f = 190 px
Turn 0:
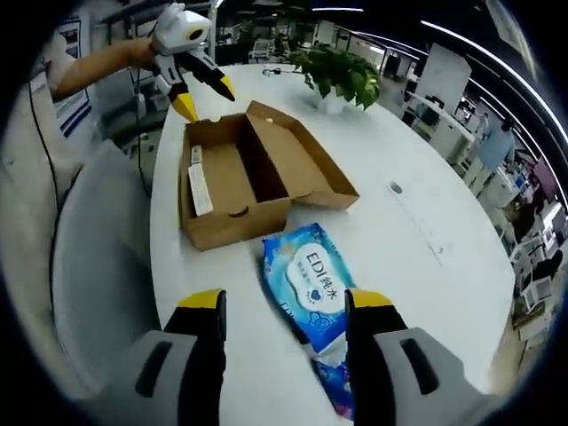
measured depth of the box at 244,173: 41 cm
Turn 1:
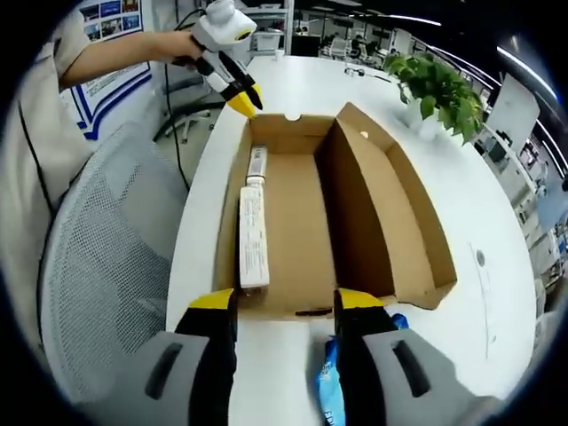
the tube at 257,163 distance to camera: 30 cm
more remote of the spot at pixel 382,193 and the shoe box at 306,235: the shoe box at 306,235
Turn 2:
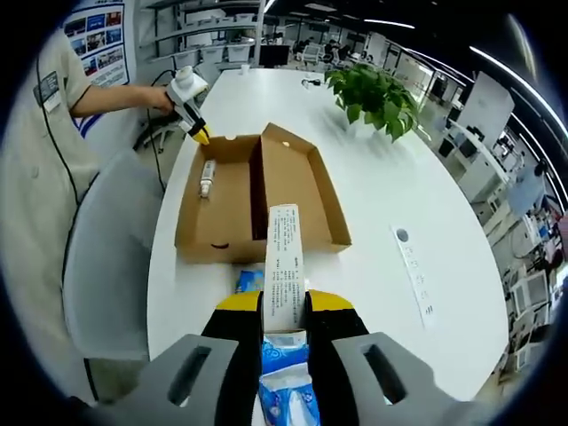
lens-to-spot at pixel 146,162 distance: 155 cm
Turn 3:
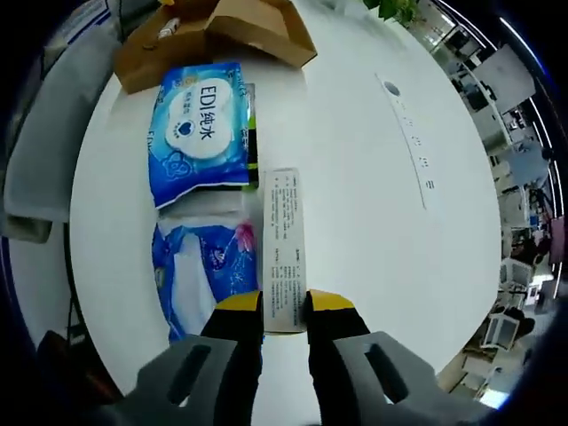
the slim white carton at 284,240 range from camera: 12 cm
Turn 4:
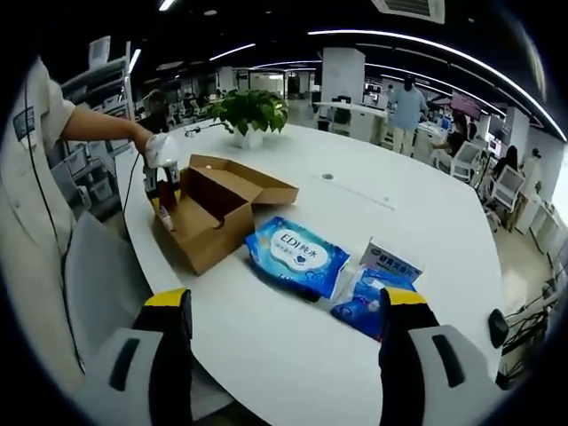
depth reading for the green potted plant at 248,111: 72 cm
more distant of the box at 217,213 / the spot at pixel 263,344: the box at 217,213
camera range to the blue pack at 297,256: 32 cm
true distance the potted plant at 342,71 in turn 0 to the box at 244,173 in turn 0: 51 cm
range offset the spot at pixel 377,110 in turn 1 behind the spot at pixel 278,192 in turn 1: 24 cm
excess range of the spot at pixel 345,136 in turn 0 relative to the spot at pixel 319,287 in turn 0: 34 cm
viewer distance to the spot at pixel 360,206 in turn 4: 49 cm
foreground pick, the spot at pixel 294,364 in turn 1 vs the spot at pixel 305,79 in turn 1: the spot at pixel 294,364 in turn 1
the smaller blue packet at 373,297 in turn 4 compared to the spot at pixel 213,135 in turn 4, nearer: the smaller blue packet at 373,297 in turn 4
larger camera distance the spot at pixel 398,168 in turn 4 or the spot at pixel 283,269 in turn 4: the spot at pixel 398,168 in turn 4
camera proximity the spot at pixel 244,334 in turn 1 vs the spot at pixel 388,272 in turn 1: the spot at pixel 388,272 in turn 1
